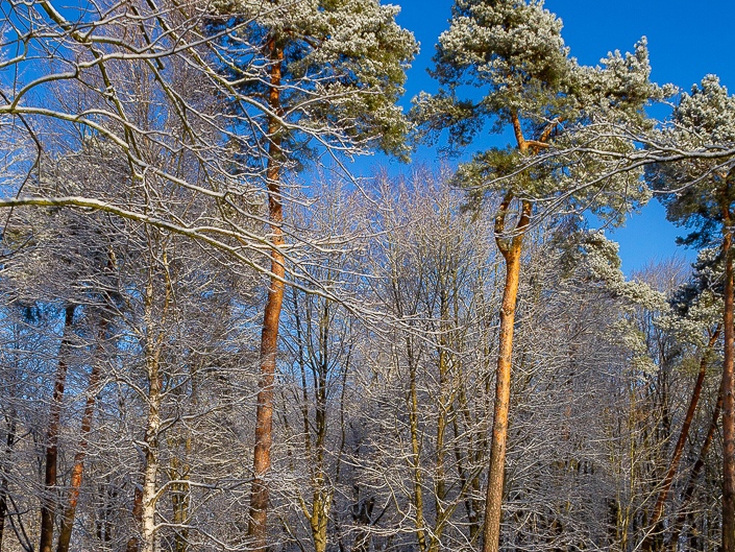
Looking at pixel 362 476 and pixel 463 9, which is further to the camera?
pixel 362 476

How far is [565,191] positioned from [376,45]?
951cm

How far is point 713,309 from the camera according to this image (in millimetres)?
18900

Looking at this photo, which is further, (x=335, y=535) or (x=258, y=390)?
(x=335, y=535)

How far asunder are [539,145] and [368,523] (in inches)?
635

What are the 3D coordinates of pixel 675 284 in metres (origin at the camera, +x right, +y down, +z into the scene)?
(13.34, 0.38, 32.49)

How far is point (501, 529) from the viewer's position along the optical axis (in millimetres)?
18589

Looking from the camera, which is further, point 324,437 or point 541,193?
point 324,437

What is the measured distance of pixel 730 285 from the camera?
1617cm

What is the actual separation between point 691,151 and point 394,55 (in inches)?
426

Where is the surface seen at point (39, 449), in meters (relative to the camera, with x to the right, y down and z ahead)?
(-6.77, 3.59, 15.62)

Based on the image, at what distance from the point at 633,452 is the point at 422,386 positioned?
352 inches

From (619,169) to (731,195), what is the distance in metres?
15.2

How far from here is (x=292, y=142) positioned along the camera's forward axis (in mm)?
12476

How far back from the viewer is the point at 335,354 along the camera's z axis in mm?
20041

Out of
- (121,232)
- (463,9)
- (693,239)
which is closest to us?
(121,232)

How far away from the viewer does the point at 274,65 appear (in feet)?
41.4

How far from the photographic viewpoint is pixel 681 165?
14.5 ft

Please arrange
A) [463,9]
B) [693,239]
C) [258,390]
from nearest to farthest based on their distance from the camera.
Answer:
1. [258,390]
2. [463,9]
3. [693,239]

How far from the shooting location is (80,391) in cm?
1158

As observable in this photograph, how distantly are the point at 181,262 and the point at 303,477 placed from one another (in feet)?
20.3

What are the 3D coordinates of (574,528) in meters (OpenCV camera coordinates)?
(5.72, 6.95, 20.20)

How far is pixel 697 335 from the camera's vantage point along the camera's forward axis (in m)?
19.0
